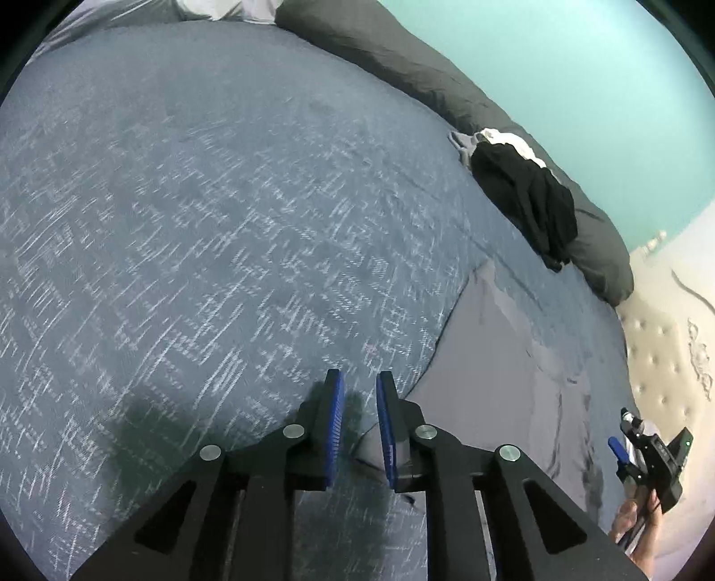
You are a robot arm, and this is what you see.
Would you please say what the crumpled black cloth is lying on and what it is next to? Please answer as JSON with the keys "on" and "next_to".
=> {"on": "bed", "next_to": "long dark grey cushion"}
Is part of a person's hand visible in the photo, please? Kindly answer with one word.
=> Yes
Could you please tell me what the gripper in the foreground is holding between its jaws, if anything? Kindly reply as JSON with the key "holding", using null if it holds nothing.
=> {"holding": null}
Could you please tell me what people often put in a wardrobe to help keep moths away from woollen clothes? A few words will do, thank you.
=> Cedar blocks or lavender sachets
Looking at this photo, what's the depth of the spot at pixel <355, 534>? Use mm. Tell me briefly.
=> About 103 mm.
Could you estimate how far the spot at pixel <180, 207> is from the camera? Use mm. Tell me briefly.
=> 125 mm or so.
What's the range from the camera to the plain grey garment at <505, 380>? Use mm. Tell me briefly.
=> Maybe 227 mm.
